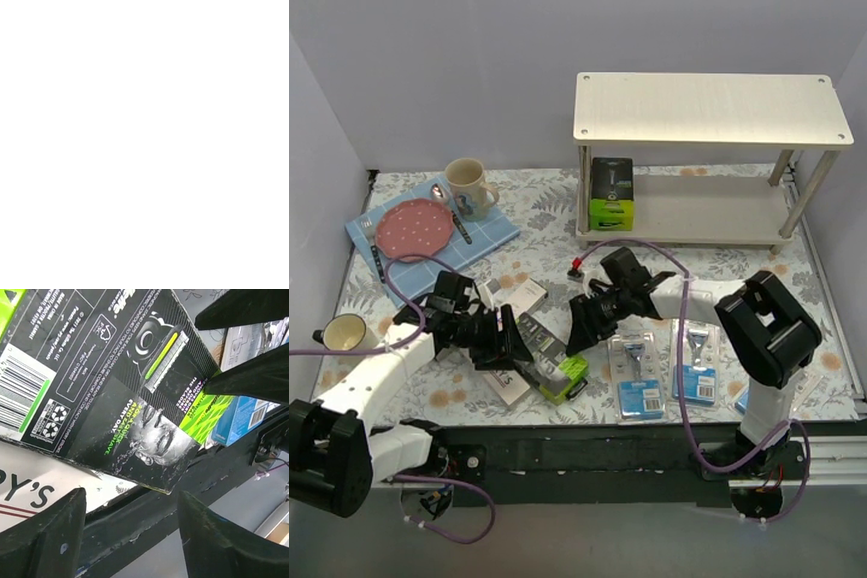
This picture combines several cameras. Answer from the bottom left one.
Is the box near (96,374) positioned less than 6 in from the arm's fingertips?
yes
